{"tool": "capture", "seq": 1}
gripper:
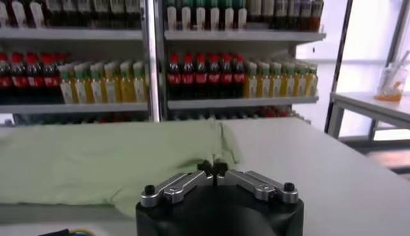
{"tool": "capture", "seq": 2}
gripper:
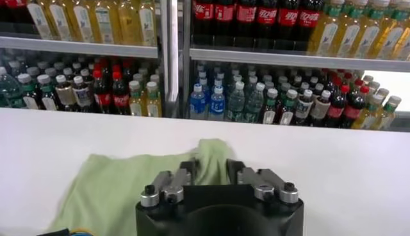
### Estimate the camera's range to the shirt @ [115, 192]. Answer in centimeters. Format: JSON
{"value_cm": 21.8}

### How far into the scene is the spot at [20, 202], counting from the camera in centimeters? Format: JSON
{"value_cm": 18.6}

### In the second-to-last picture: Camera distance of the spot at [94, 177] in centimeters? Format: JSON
{"value_cm": 37.1}

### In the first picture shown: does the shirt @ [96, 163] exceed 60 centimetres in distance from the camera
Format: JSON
{"value": false}

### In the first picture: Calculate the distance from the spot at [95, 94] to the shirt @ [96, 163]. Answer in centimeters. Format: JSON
{"value_cm": 80.5}

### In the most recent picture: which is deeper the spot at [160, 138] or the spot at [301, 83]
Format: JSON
{"value": "spot at [301, 83]"}

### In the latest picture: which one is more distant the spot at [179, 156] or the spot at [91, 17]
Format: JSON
{"value": "spot at [91, 17]"}

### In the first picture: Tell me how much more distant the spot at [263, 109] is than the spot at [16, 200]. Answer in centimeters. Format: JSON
{"value_cm": 111.0}

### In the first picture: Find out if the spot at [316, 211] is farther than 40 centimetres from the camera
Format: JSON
{"value": false}

